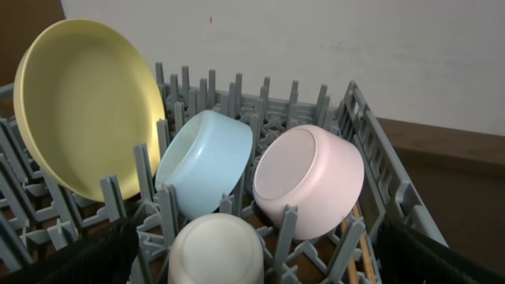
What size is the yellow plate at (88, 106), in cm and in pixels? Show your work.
Physical size: about 17.0 cm
Opposite edges: (89, 20), (89, 198)
Apparent size = 198 - 20 = 178 px
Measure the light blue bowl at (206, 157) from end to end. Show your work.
Physical size: about 9.6 cm
Opposite edges: (177, 204), (231, 119)
Apparent size = sqrt((231 - 177)^2 + (204 - 119)^2) = 101 px
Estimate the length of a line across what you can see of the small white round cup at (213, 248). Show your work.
Physical size: about 5.5 cm
Opposite edges: (171, 248), (261, 248)
Apparent size = 261 - 171 = 90 px
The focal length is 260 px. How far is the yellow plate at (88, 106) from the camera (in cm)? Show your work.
Distance from the camera = focal length * physical size / apparent size = 260 * 17.0 / 178 = 24.8 cm
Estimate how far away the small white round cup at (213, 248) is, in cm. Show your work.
Distance from the camera = focal length * physical size / apparent size = 260 * 5.5 / 90 = 15.9 cm
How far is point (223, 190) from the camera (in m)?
0.23
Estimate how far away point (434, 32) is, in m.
0.49
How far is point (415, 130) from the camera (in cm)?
54.7
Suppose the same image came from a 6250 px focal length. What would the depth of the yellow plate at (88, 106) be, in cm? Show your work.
Distance from the camera = focal length * physical size / apparent size = 6250 * 17.0 / 178 = 596.9 cm
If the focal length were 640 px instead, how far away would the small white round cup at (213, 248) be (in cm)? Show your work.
Distance from the camera = focal length * physical size / apparent size = 640 * 5.5 / 90 = 39.1 cm
